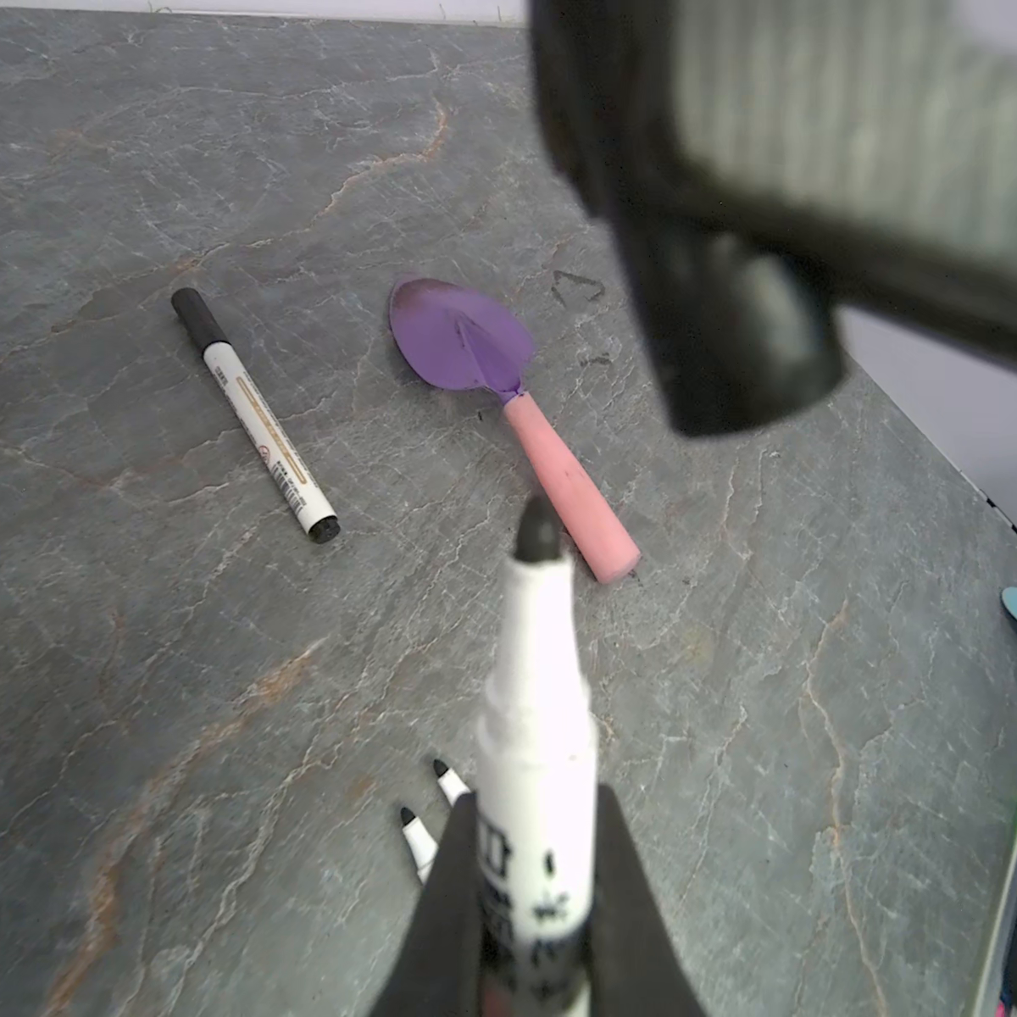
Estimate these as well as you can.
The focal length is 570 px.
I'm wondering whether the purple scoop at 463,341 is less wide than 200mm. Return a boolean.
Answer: true
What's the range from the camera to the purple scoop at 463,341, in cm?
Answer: 30.8
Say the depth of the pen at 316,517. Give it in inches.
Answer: 9.7
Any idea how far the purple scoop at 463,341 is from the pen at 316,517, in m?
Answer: 0.121
